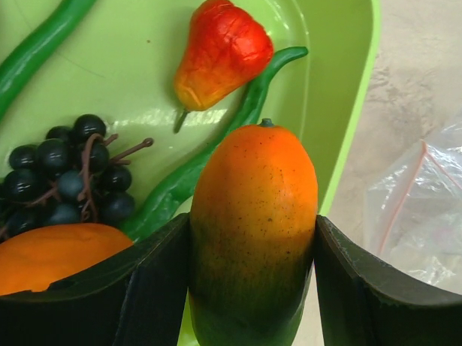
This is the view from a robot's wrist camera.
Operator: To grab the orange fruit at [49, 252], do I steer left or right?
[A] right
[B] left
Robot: [B]
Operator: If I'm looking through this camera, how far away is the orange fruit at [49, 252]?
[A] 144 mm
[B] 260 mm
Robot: [A]
